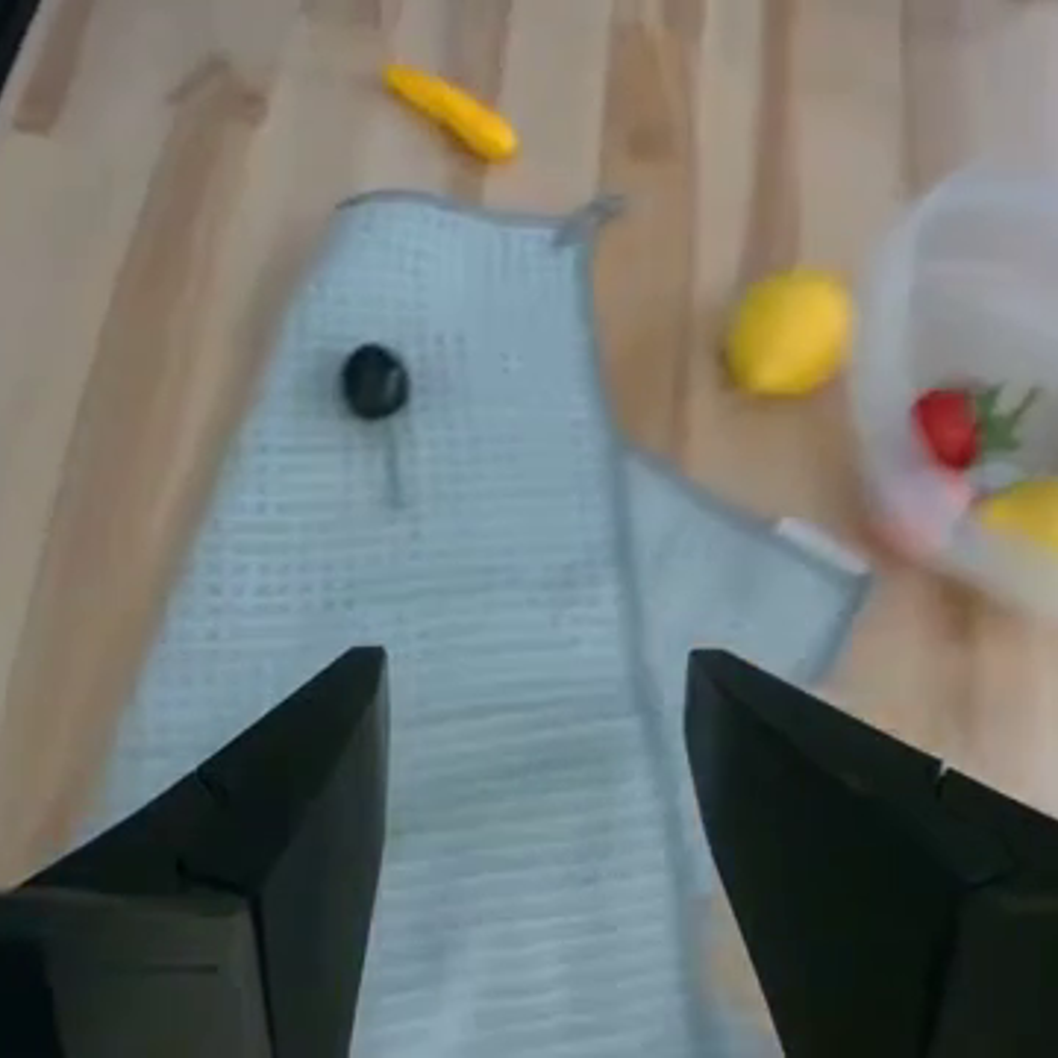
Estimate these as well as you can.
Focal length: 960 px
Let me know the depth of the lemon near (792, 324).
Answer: It's roughly 32.8 cm from the lens.
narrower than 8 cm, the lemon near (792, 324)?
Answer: yes
